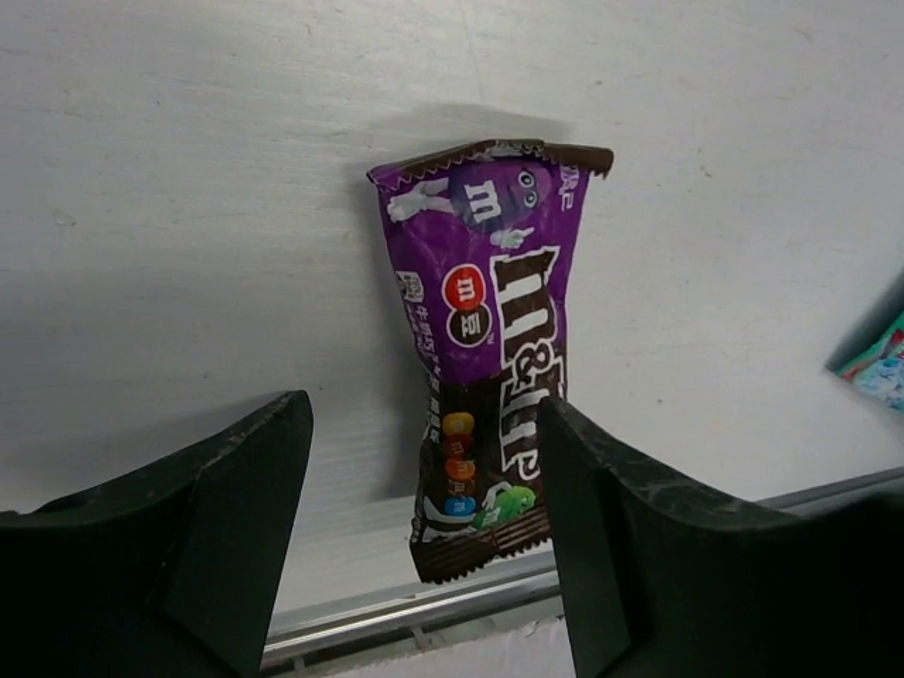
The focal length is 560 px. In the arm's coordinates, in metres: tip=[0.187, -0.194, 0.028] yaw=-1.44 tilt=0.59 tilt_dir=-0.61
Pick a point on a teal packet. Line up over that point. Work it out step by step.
Teal packet: at (873, 373)
Going straight down, the gripper lands at: (421, 406)
Gap right in the image ≈ 0.219 m
Gap up in the image ≈ -0.042 m (as if seen from straight overhead; perspective puts the point's pixel above the landing spot)
Image right, in the arm's axes = (cos(yaw), sin(yaw)) = (cos(-1.44), sin(-1.44)) = (0.130, -0.991)
Image up, in the arm's axes = (-sin(yaw), cos(yaw)) = (0.991, 0.130)
Move = gap right × image right + gap up × image up = 0.219 × (0.130, -0.991) + (-0.042) × (0.991, 0.130) = (-0.013, -0.222) m
New position = tip + move = (0.187, -0.194) + (-0.013, -0.222) = (0.174, -0.416) m
Length of the move = √((-0.013)² + (-0.222)²) = 0.222 m
Lined up to begin with (within 0.02 m)? 0.222 ≥ 0.02, so no
